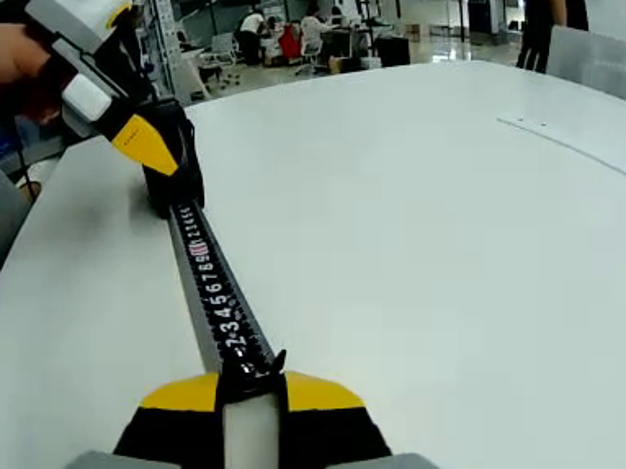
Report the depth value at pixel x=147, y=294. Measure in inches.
About 7.2 inches.
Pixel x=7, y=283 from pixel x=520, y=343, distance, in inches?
About 13.3 inches.
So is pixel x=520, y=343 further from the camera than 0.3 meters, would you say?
Nope.
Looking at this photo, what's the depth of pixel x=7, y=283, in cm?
About 18.8 centimeters.
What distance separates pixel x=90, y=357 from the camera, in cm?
About 14.2 centimeters.
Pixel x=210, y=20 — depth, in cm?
About 477.4 centimeters.
